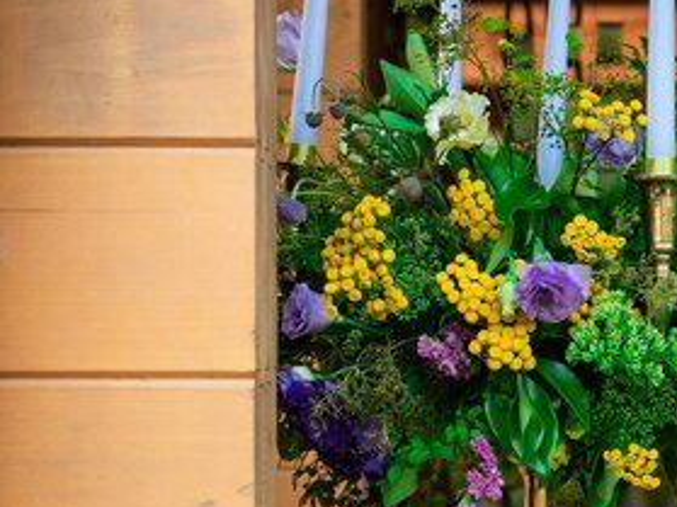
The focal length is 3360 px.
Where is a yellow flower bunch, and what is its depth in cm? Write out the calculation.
Location: (362, 263)
Edges: (360, 200), (372, 316)
Size in the image = √((372 − 360)² + (316 − 200)²) = 117 px
True size ≈ 10.1 cm
Depth = focal length × true size / size in the image = 3360 × 10.1 / 117 = 290.1 cm
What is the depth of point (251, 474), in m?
2.865
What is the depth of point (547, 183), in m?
2.880
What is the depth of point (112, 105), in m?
2.856
